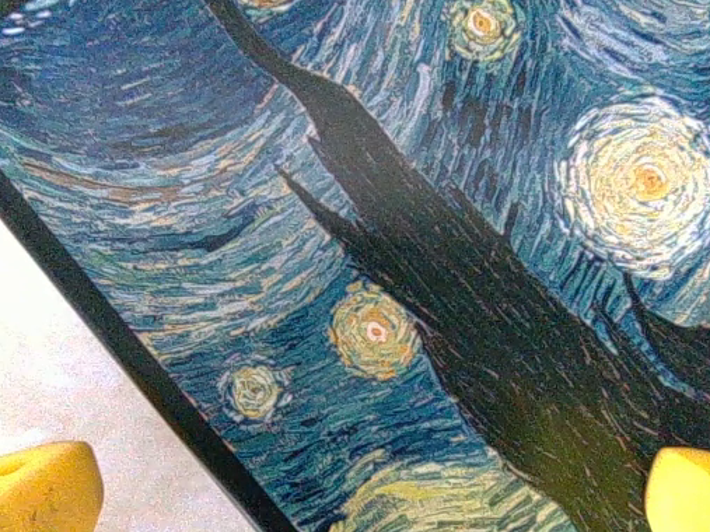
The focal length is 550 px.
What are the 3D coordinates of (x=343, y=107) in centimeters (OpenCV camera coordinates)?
(-0.2, -2.5, 8.8)

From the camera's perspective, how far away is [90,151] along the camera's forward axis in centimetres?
8.6

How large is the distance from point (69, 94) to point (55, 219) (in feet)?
0.064

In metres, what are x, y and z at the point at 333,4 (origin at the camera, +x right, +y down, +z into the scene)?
(-0.003, -0.042, 0.089)

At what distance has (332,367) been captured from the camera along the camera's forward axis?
0.284 feet

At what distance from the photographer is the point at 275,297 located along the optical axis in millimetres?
86

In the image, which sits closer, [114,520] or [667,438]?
[667,438]

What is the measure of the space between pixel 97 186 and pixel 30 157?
0.011 m

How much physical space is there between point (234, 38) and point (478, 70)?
0.129 feet

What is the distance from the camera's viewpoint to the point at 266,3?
8.8 centimetres

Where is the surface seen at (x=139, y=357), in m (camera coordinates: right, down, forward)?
(-0.033, 0.014, 0.085)

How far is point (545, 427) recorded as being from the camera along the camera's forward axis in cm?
8.8

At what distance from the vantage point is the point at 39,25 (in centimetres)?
8.6

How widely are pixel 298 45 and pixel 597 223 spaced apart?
5.7cm

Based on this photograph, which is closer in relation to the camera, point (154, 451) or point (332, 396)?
point (332, 396)

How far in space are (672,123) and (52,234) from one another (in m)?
0.103

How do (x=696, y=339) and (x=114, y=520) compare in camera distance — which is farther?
(x=114, y=520)

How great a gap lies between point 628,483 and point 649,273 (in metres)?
0.035

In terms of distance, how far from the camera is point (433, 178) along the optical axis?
0.089m

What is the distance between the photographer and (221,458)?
85mm

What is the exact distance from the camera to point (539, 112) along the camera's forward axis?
0.296 ft
